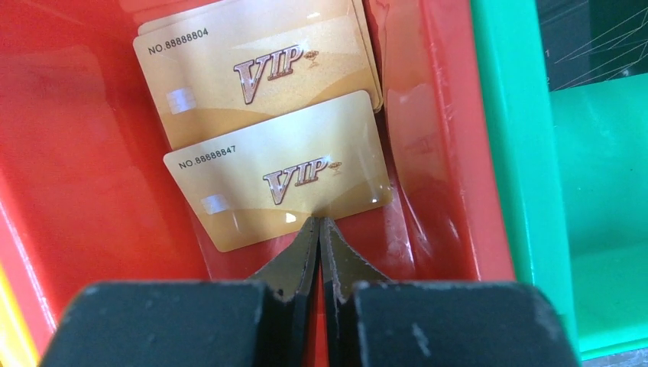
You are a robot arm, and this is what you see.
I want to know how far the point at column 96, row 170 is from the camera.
approx. 105 mm
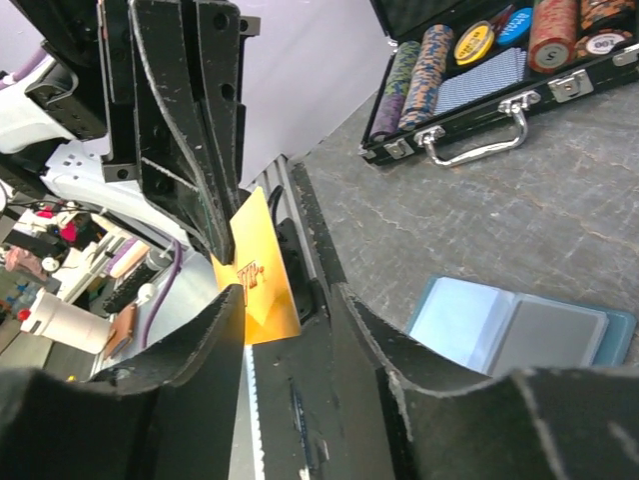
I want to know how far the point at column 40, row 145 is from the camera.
approx. 483 mm
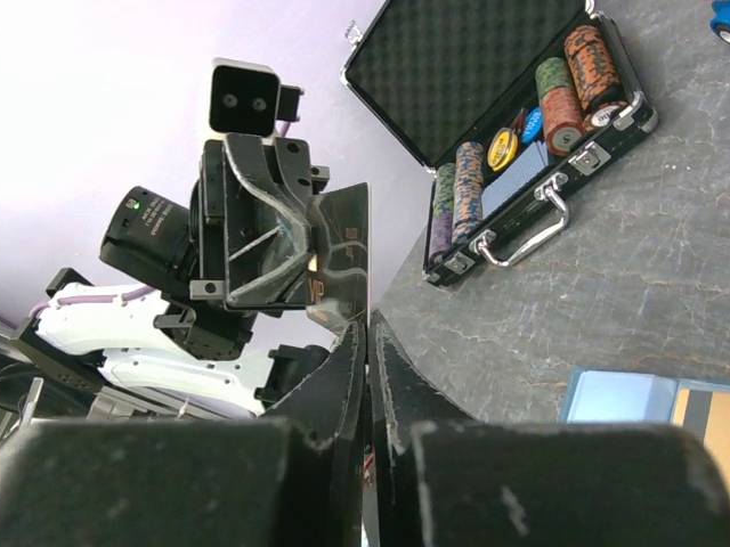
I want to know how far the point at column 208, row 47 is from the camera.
approx. 700 mm
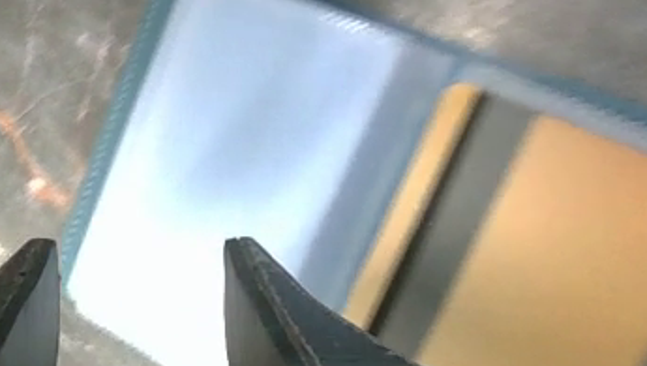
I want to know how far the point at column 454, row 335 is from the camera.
approx. 178 mm
